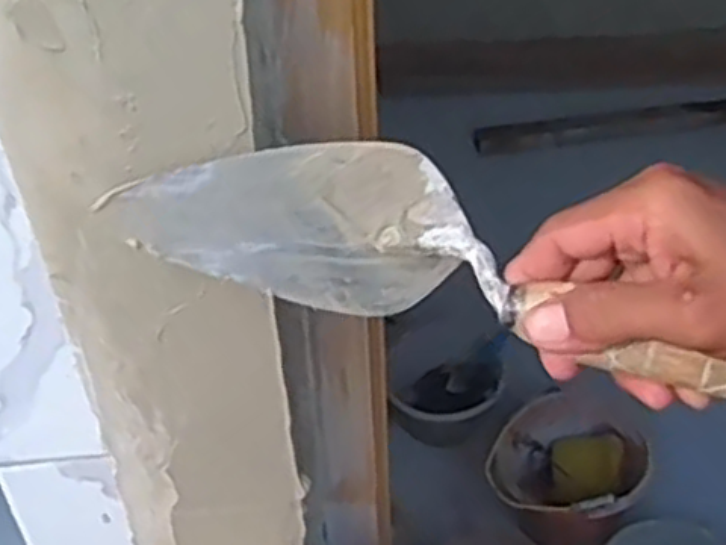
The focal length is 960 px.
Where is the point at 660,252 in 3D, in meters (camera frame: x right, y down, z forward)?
(0.112, -0.008, 0.357)

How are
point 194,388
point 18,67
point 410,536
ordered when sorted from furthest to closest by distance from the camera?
point 410,536 → point 194,388 → point 18,67

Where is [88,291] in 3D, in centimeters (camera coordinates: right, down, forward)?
(-13.0, 0.9, 46.3)

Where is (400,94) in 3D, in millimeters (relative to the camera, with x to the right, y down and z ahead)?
(99, -475, 2569)

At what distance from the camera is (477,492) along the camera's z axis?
1.874 metres

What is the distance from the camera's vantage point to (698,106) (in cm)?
267.6

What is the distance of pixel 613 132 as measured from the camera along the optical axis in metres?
2.699

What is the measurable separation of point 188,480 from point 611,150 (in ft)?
7.737

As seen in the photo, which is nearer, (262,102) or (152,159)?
(152,159)

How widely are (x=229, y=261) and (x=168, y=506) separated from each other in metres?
0.202

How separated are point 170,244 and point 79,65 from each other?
0.086m

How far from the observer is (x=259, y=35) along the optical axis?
443 mm

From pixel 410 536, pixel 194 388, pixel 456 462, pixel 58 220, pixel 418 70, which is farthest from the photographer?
pixel 418 70

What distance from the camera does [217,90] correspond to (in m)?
0.400

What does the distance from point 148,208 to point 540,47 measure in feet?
7.600

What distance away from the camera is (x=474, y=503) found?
1873 millimetres

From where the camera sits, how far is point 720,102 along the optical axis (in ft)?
8.710

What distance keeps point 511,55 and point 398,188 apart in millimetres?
2292

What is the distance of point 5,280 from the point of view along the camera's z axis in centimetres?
54.3

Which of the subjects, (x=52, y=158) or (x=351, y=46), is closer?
(x=52, y=158)

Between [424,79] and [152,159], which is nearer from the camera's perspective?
[152,159]

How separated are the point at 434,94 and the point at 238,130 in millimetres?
2256

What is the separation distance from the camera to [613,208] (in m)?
0.365
